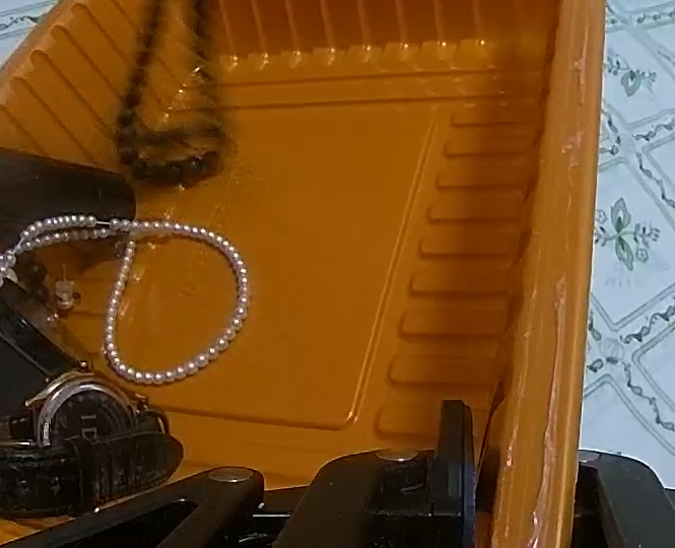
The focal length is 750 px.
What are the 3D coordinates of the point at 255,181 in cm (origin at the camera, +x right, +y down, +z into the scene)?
(-3.0, -3.3, 26.9)

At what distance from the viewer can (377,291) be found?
224 mm

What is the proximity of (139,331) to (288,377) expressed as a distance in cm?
5.5

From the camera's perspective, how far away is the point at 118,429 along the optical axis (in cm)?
19.0

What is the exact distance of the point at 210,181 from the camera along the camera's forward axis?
0.897 ft

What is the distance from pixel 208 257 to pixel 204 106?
80mm

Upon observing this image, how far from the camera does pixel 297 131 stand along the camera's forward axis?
0.916 feet

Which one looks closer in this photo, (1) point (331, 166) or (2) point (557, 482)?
(2) point (557, 482)

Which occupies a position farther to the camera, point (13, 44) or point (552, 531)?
point (13, 44)

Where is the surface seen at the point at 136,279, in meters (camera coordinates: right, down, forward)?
(-0.068, 0.002, 0.250)

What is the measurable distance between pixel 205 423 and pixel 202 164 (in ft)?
0.347

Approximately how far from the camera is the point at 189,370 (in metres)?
0.222

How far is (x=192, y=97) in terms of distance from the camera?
30.4 centimetres

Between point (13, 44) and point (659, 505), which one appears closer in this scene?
point (659, 505)

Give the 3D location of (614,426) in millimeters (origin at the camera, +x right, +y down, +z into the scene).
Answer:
(112, 64, 292)

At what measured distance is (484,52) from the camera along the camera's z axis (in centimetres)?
27.8

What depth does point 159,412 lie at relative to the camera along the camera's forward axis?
212mm

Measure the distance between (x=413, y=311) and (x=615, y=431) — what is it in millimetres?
129

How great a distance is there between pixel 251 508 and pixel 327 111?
0.706 ft

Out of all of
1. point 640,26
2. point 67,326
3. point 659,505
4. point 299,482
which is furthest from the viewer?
point 640,26

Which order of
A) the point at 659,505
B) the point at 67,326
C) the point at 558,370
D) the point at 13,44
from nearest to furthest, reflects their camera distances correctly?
the point at 659,505, the point at 558,370, the point at 67,326, the point at 13,44

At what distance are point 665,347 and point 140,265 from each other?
22.9 centimetres

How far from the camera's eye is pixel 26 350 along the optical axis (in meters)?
0.207
